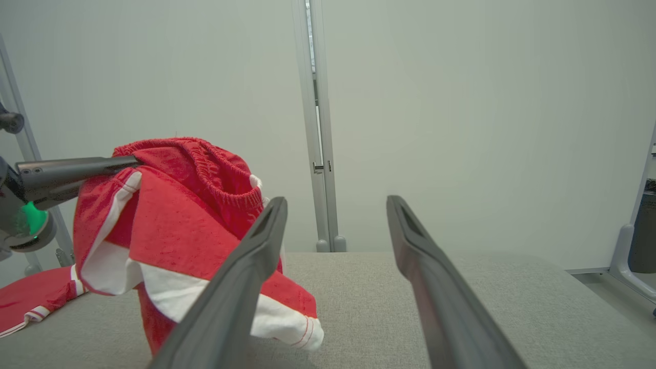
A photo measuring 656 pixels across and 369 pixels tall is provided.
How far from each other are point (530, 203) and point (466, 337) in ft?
2.847

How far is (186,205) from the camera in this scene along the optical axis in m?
0.198

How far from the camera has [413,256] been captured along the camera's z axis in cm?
7.7

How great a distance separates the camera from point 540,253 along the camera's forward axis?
29.82 inches

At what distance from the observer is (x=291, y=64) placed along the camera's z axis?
678mm

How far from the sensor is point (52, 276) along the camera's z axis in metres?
0.466

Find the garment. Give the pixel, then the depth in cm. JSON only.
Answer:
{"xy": [169, 216], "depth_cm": 18.8}

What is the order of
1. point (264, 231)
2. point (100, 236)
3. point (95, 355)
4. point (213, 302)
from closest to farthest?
point (213, 302) < point (264, 231) < point (100, 236) < point (95, 355)

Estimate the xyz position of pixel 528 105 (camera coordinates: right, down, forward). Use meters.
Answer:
(0.531, -0.206, 0.657)

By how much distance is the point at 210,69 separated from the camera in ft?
2.281

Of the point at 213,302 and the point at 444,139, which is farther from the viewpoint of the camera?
the point at 444,139

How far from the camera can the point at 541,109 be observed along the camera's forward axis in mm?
656

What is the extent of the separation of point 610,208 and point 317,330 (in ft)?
3.200

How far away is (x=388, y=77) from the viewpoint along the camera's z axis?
0.672 m

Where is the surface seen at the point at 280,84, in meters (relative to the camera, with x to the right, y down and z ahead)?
(-0.133, -0.272, 0.693)

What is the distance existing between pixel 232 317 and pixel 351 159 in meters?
0.689

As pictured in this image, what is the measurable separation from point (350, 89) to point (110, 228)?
0.623m

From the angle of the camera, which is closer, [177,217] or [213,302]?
[213,302]
